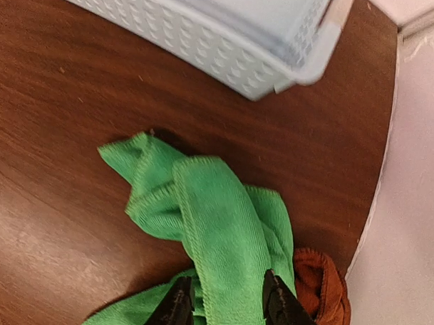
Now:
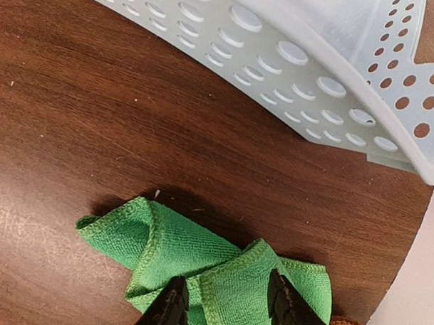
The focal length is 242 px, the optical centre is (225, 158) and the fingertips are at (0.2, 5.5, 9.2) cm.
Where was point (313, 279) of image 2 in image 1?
[269, 201]
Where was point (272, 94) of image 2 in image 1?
[214, 64]
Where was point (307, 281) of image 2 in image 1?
[264, 203]
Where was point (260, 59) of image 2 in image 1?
[201, 42]
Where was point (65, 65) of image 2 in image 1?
[97, 59]
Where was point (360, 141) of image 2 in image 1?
[262, 78]
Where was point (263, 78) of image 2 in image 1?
[206, 54]
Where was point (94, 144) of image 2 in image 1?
[113, 103]
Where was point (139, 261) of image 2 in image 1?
[136, 168]
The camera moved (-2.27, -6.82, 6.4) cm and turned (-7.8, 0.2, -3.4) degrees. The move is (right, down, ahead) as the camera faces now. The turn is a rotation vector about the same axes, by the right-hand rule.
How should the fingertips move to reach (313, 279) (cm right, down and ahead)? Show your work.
Match in image 1: (269, 201)
Lens distortion: too large to triangulate
Estimated depth ≈ 13.7 cm
Right of the camera ≈ 5.8 cm
Down from the camera ≈ 7.9 cm
Offset = (right, down, depth) − fingertips = (5.8, 7.9, 13.7) − (0.2, 5.5, 9.2) = (5.6, 2.4, 4.5) cm
Would closing now pinch that exact spot? no
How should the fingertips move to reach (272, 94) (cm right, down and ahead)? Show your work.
Match in image 1: (214, 64)
Lens distortion: too large to triangulate
Estimated depth ≈ 9.6 cm
Right of the camera ≈ 2.0 cm
Down from the camera ≈ -2.7 cm
Offset = (right, down, depth) − fingertips = (2.0, -2.7, 9.6) − (0.2, 5.5, 9.2) = (1.8, -8.2, 0.4) cm
Would closing now pinch that exact spot? no
